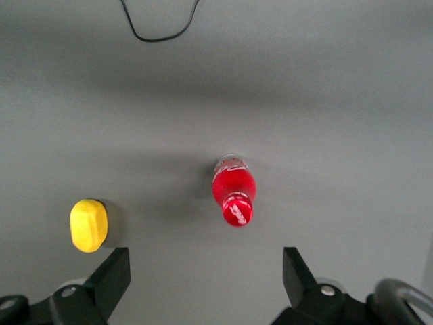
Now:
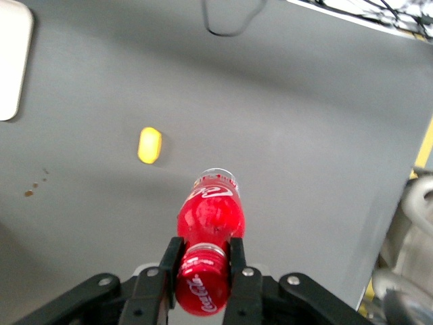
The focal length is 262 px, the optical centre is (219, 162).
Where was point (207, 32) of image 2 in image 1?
[136, 40]
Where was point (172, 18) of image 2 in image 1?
[79, 30]
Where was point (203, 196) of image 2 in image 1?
moved
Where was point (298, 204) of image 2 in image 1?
[323, 261]
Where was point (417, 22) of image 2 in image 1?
out of view
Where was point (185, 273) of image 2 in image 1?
moved
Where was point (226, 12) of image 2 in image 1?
[159, 2]
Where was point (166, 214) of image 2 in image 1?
[138, 307]
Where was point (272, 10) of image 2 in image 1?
out of view
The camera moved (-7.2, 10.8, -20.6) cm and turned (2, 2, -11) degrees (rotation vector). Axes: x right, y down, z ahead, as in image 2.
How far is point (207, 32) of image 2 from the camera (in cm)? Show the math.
In image 1: (136, 40)
Lens distortion: small
With the camera's turn undone = (136, 40) rotated by (-2, -2, 11) degrees = (151, 35)
Disparity in x = 151 − 207 = -56 px
Pixels from centre = 151 − 219 = -68 px
Depth = (focal length × move right − pixels from centre × move ahead) / disparity = (262 × (-7.2) − (-68) × (-20.6)) / (-56) = (-1886.4 − 1400.8) / (-56) = -3287.2 / (-56) = 58.7 cm
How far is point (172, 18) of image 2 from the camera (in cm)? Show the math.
In image 1: (79, 30)
Lens distortion: small
With the camera's turn undone = (79, 30) rotated by (-2, -2, 11) degrees = (97, 14)
Disparity in x = 97 − 172 = -75 px
Pixels from centre = 97 − 219 = -122 px
Depth = (focal length × move right − pixels from centre × move ahead) / disparity = (262 × (-7.2) − (-122) × (-20.6)) / (-75) = (-1886.4 − 2513.2) / (-75) = -4399.6 / (-75) = 58.7 cm
